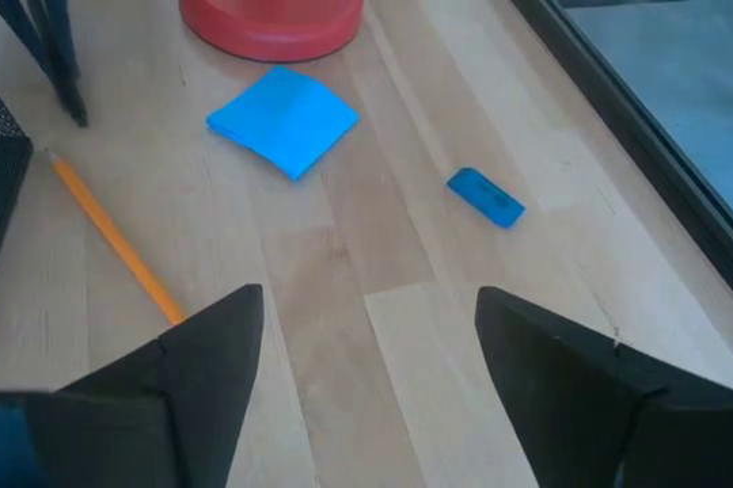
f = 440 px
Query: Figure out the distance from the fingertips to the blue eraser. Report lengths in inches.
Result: around 8.2 inches
